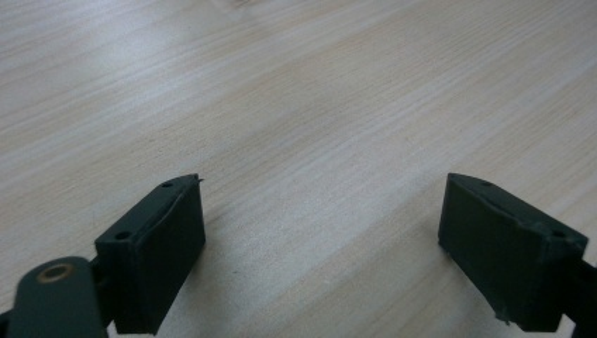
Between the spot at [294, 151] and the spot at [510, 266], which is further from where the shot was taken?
The spot at [294, 151]
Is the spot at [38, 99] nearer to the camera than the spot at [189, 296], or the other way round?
The spot at [189, 296]
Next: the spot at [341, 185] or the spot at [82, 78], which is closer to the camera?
The spot at [341, 185]
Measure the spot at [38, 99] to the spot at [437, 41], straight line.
Around 19.5 centimetres
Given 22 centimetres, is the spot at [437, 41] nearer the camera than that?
Yes
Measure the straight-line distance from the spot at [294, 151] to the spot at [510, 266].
Around 8.2 centimetres
